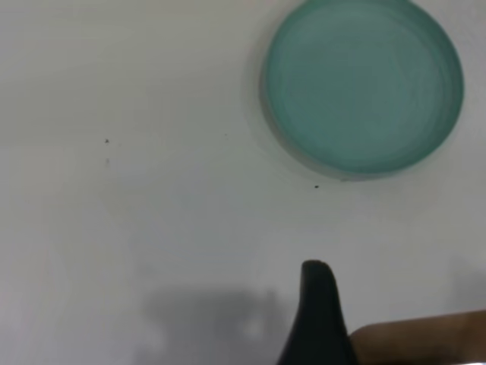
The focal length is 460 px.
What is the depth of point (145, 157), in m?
0.462
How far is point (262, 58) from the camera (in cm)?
49.0
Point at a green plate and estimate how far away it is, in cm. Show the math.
Position in the image: (364, 87)
Edge pixels: (261, 87), (463, 87)
Size in the image = 463 − 261 = 202 px
Real size ≈ 20.7 cm
Depth = focal length × real size ÷ size in the image = 460 × 20.7 ÷ 202 = 47.1 cm
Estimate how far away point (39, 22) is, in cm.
49.2
